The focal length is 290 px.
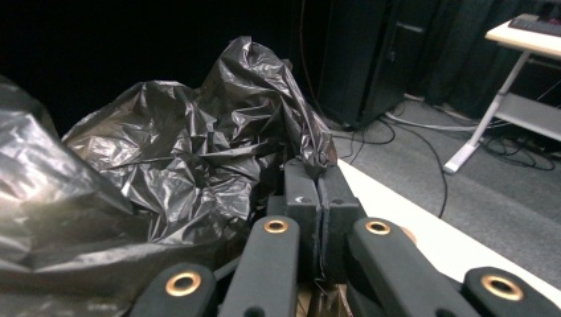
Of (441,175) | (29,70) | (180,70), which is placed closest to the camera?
(29,70)

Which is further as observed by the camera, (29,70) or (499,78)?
(499,78)

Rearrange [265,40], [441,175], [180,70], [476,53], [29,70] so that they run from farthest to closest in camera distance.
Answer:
[476,53], [441,175], [265,40], [180,70], [29,70]

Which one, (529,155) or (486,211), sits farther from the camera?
(529,155)

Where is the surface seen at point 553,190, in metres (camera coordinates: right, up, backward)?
(1.445, -0.173, -1.510)

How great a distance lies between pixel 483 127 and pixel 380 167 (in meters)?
0.653

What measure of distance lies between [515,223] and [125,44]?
5.836ft

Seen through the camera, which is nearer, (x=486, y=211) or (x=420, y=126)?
(x=486, y=211)

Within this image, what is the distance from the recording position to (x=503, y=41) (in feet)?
3.686

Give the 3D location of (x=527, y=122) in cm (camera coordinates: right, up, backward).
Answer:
(128.6, 18.8, -148.4)

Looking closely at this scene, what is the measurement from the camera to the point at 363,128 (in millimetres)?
1886

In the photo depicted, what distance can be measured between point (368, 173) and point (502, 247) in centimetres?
65.3

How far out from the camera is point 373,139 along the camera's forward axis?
180.2cm

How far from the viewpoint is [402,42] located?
60.02 inches

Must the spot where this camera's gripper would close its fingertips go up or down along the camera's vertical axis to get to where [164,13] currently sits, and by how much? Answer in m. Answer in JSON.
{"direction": "up", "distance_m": 0.498}

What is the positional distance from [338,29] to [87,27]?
1121mm

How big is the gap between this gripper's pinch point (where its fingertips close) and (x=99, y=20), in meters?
0.999

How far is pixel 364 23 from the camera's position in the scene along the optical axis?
1387 millimetres

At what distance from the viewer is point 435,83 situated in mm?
2017

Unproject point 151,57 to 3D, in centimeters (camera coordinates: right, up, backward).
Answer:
(-45.0, 35.4, -100.3)

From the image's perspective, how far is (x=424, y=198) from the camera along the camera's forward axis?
56.30 inches

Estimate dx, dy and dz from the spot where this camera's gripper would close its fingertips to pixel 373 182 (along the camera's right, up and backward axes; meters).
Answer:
(0.179, -0.043, -0.465)

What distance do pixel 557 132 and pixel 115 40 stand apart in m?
1.975

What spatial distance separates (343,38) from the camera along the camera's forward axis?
4.905ft

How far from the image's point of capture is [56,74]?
2.699 feet

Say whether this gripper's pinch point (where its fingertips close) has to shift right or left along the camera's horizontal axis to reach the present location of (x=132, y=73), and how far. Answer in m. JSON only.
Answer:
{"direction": "left", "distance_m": 0.513}

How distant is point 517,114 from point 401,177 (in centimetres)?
69.5
